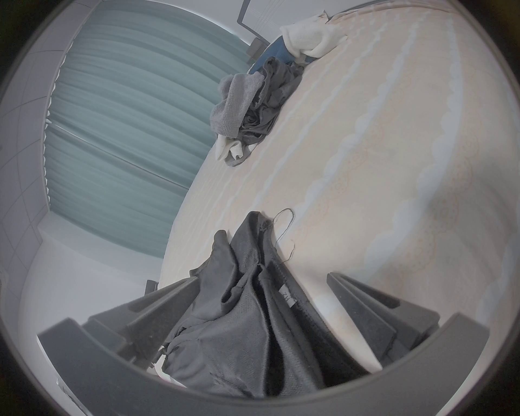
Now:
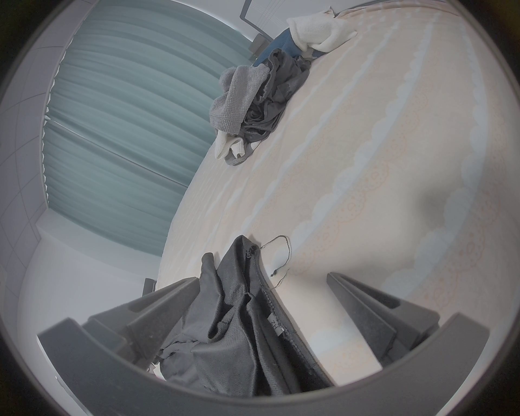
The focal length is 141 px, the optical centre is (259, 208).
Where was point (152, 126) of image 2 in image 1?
[153, 129]
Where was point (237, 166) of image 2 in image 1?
[236, 166]
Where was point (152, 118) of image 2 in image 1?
[153, 122]
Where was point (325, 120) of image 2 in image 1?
[312, 123]
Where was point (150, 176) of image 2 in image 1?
[152, 179]
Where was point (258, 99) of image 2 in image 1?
[254, 105]
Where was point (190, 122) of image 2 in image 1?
[190, 125]
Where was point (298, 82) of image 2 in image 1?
[291, 87]
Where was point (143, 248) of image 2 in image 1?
[144, 250]
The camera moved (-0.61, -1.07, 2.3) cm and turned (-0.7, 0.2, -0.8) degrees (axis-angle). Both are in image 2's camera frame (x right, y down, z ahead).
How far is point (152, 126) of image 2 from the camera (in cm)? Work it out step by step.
Match in image 1: (153, 129)
Lens distortion: too large to triangulate
Depth ≈ 108.1 cm
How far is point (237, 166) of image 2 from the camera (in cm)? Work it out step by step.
Match in image 1: (236, 166)
Lens distortion: small
With the camera's turn undone = (236, 166) rotated by (0.7, -0.2, 0.8) degrees = (236, 164)
Shift in y = 164 - 166 = -2 px, too small to triangulate
Depth ≈ 30.8 cm
